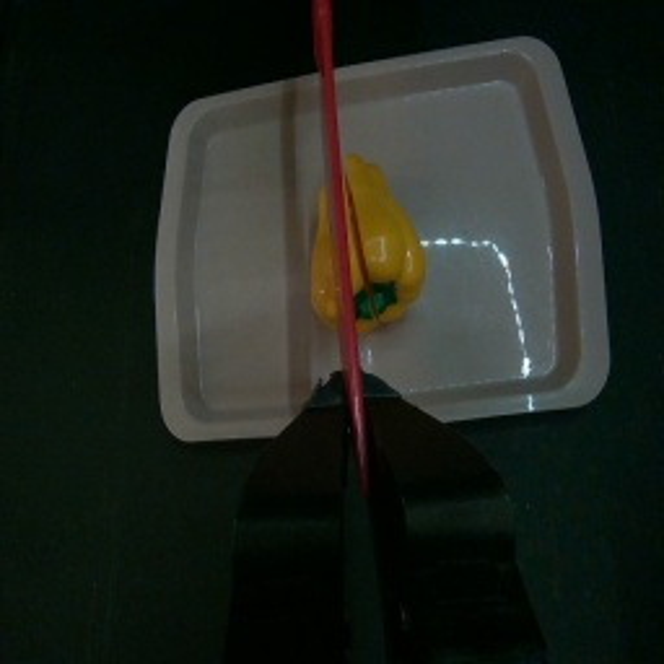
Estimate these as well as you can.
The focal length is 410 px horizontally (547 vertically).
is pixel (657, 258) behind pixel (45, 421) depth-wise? No.
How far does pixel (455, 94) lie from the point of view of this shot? 9.5 inches.
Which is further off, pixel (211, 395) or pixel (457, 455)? Pixel (211, 395).
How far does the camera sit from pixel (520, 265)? 8.3 inches.
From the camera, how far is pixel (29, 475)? 9.0 inches.
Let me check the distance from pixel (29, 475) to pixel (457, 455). 9.8 inches.
